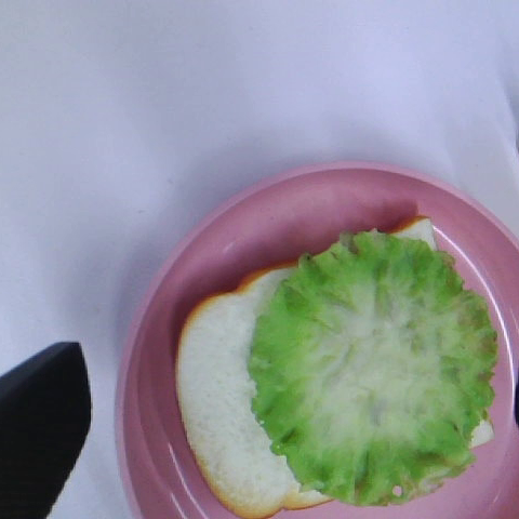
The plate near (294, 213) lies roughly 132 mm from the fingertips.
